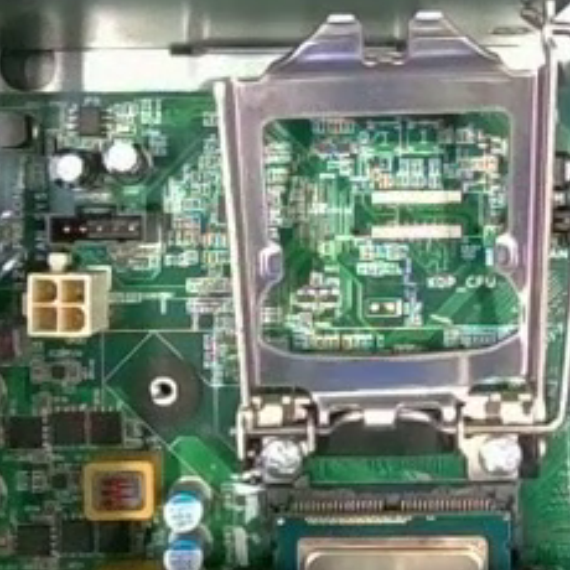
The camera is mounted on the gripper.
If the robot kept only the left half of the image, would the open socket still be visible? no
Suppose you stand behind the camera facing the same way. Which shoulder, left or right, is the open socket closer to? right
